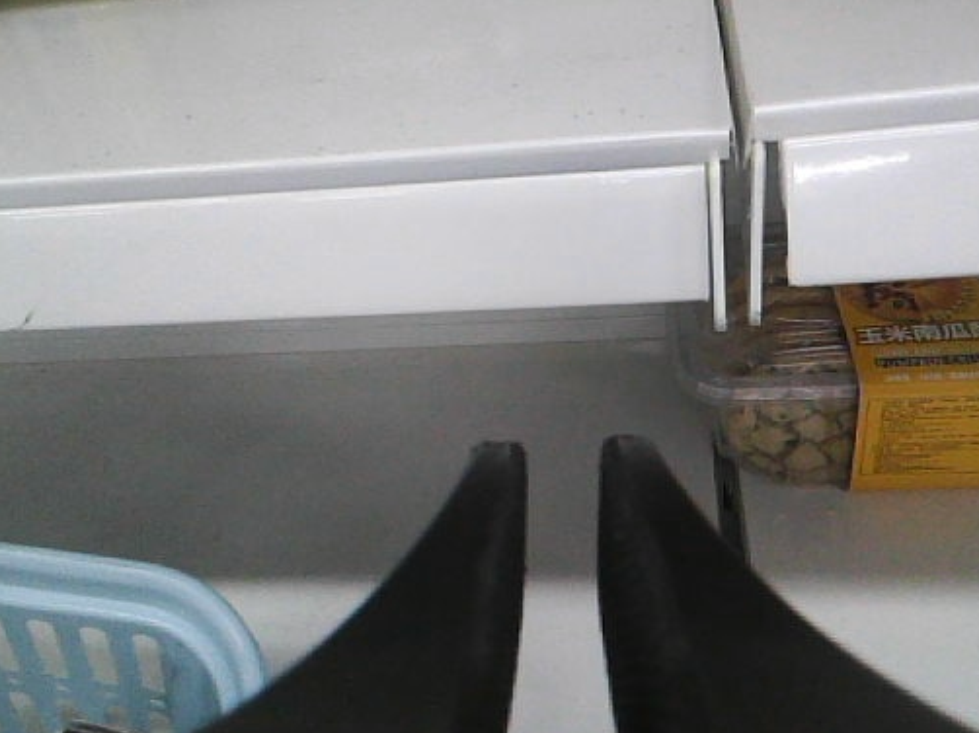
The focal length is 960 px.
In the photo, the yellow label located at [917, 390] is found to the right of the gripper.
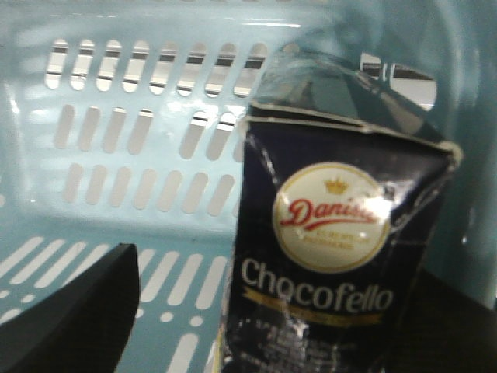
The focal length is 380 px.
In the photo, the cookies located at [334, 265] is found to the right of the gripper.
